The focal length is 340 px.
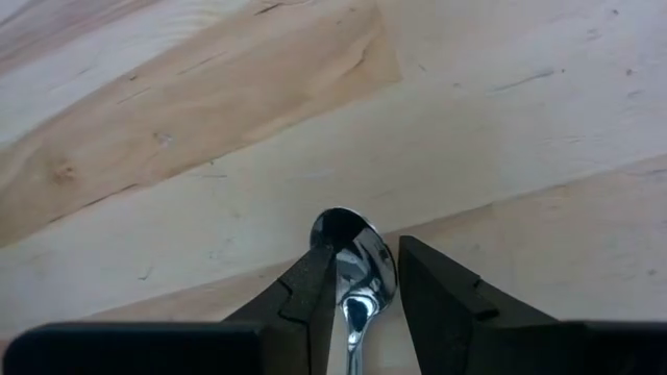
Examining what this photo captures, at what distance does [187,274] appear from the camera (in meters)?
0.129

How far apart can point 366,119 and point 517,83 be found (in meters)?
0.042

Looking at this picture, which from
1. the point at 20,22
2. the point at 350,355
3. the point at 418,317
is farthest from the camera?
the point at 20,22

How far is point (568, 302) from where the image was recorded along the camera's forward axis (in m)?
0.094

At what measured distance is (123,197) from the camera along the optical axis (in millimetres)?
132

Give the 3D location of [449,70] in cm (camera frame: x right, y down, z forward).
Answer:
(3.1, -3.4, 9.3)

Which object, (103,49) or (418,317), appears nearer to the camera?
(418,317)

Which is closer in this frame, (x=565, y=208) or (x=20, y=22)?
(x=565, y=208)

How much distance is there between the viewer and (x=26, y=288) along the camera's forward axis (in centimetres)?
15.6

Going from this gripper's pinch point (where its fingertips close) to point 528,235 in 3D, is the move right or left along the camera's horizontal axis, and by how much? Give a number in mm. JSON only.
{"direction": "right", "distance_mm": 44}

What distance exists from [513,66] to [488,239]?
0.157 feet

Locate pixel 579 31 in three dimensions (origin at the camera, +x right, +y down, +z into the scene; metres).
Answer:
(0.061, -0.040, 0.084)

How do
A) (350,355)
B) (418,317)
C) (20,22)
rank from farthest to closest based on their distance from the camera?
(20,22), (350,355), (418,317)

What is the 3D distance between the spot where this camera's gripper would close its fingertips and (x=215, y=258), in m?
0.057

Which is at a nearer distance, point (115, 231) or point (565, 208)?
point (565, 208)

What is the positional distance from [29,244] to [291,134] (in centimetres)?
13.8

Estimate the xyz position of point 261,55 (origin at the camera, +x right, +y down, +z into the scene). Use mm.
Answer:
(-24, -43, 108)

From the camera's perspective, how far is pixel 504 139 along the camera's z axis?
0.092 meters

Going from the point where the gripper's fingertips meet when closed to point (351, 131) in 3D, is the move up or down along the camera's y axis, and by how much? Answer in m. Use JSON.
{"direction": "up", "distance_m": 0.037}

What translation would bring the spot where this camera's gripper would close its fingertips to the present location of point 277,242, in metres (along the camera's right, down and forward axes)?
(-0.030, -0.001, 0.007)

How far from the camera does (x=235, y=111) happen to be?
0.113m

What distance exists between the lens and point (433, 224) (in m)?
0.101

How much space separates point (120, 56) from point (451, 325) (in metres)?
0.139

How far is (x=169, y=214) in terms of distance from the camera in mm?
127

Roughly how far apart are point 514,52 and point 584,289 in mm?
67

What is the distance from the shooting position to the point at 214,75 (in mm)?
113

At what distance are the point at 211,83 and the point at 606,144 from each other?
11.8 centimetres
